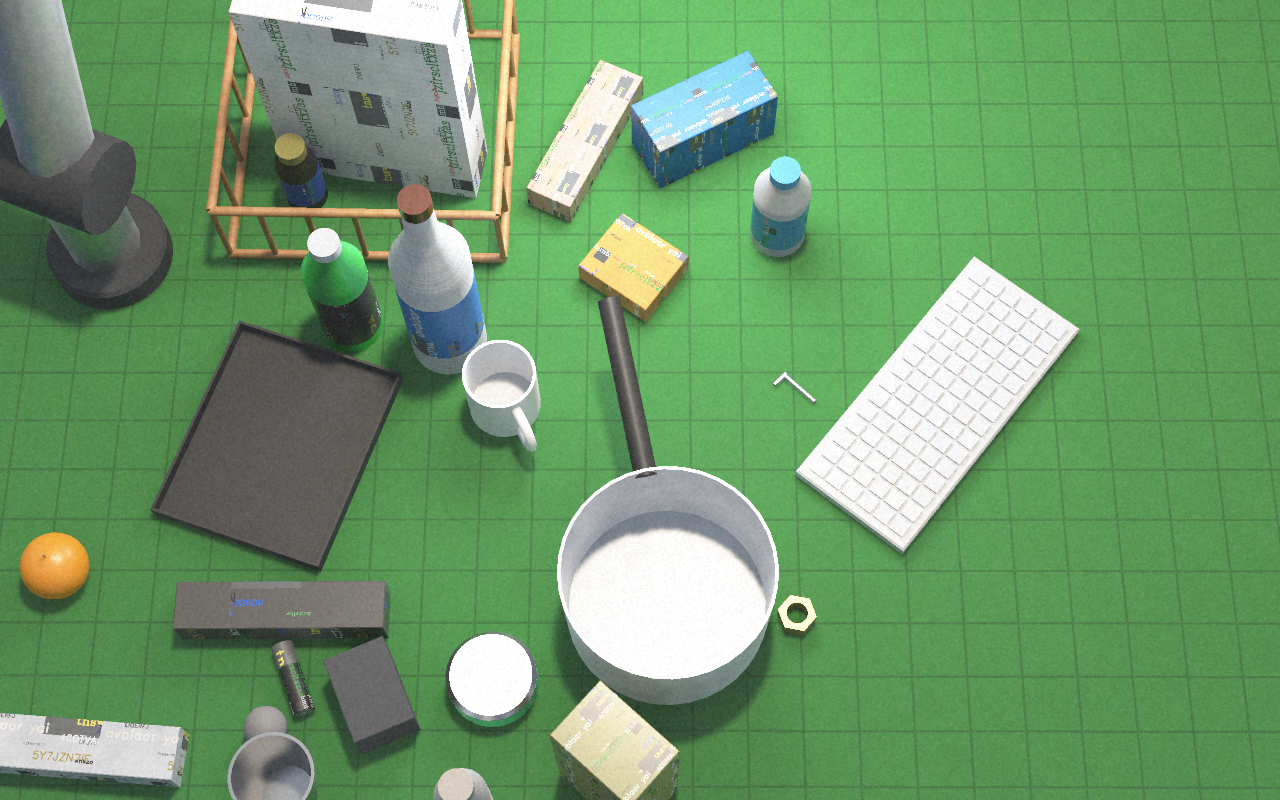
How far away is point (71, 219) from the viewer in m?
1.74

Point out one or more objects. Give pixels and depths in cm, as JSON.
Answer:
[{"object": "bottle", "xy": [299, 173], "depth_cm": 188.2}, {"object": "box", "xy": [585, 141], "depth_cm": 194.2}]

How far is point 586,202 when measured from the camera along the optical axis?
195.5cm

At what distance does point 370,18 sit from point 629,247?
365mm

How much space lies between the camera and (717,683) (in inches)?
67.71

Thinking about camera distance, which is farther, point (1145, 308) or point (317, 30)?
point (1145, 308)

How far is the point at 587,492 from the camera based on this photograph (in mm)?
1835

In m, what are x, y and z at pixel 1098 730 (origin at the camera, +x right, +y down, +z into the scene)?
(0.428, 0.308, 1.743)

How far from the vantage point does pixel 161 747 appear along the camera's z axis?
1707mm

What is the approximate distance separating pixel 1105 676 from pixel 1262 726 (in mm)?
150

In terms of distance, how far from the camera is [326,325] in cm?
184.6

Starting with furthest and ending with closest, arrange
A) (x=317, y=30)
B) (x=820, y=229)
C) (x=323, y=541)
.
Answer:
(x=820, y=229)
(x=323, y=541)
(x=317, y=30)

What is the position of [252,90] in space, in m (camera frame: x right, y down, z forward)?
(-0.414, -0.331, 1.998)

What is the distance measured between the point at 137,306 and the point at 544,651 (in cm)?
55.8

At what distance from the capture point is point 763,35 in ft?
6.66

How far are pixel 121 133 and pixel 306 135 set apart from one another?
0.23m

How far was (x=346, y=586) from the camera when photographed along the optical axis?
69.35 inches

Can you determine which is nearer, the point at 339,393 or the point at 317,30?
the point at 317,30
